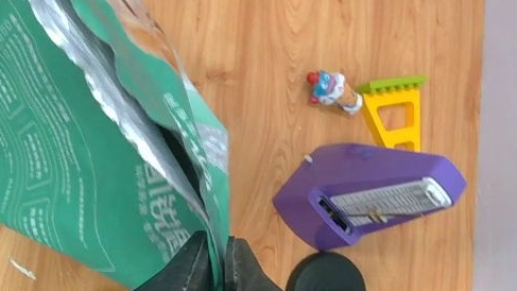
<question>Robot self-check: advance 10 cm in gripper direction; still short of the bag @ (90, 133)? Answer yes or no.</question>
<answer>no</answer>
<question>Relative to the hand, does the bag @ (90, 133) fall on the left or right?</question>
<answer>left</answer>
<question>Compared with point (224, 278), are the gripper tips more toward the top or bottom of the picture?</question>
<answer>top</answer>
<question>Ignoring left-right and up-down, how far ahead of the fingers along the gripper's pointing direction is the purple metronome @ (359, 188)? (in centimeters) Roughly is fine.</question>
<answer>21</answer>
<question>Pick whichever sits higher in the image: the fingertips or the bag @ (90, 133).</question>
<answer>the bag @ (90, 133)</answer>
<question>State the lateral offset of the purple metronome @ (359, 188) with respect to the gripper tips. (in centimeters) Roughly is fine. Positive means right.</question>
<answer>12</answer>
